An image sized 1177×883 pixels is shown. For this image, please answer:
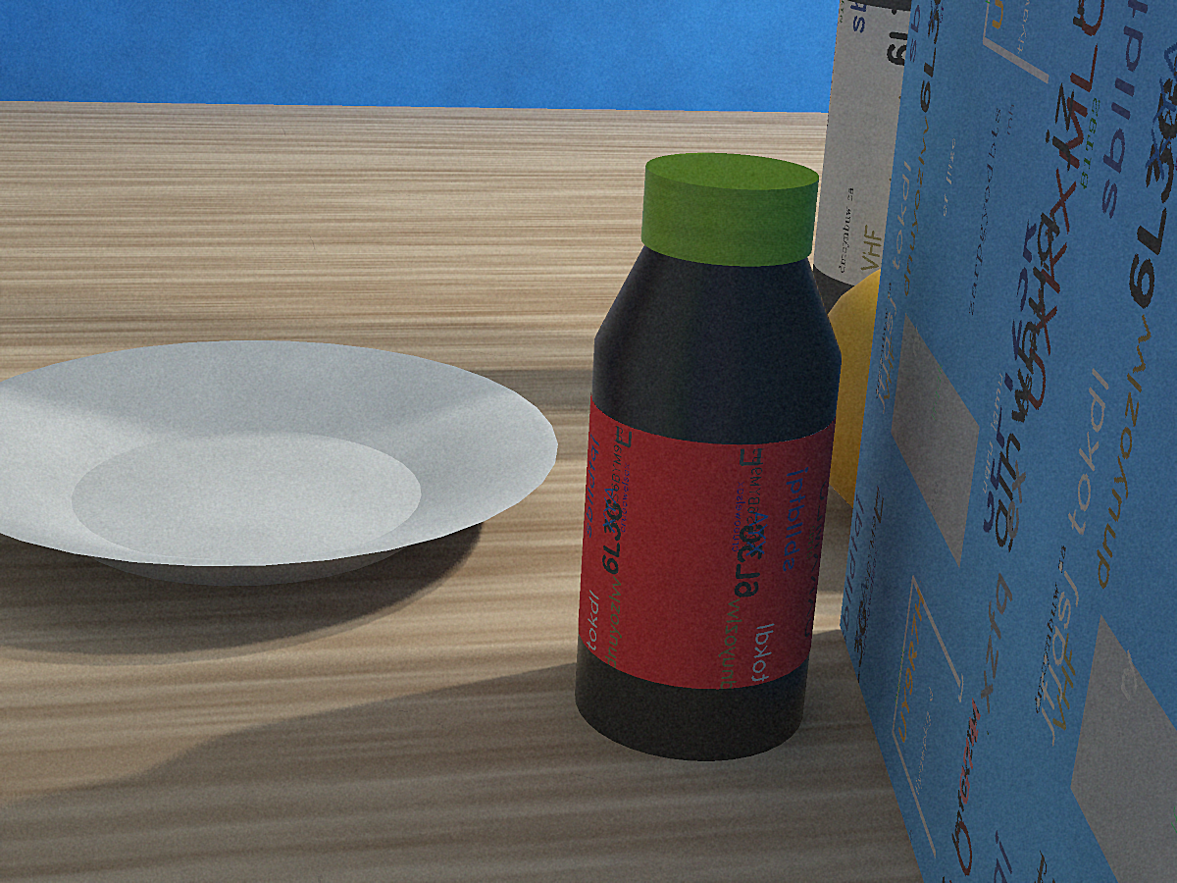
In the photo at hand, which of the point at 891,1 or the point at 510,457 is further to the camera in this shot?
the point at 891,1

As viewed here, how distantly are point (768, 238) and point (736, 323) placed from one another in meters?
0.015

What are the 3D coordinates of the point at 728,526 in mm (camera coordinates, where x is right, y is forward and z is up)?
(24, 296, -15)

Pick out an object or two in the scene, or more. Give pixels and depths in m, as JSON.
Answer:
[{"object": "plate", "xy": [259, 457], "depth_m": 0.429}]

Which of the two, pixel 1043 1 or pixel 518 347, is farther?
pixel 518 347

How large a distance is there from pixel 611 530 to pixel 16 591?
13.8cm

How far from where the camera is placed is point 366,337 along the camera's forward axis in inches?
21.21

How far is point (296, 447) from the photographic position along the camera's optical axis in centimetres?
43.7

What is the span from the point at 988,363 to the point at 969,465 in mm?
17

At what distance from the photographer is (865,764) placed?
315mm

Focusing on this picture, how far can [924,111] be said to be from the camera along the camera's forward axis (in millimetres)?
305

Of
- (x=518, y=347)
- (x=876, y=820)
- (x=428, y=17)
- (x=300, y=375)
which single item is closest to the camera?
(x=876, y=820)

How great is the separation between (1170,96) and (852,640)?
0.184 meters

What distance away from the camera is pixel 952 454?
273 mm

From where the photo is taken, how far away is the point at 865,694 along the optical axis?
0.334 meters

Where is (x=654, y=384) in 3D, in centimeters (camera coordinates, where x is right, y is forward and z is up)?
(1.1, 29.1, 1.0)

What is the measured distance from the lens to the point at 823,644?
1.177 ft

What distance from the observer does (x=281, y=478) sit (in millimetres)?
417
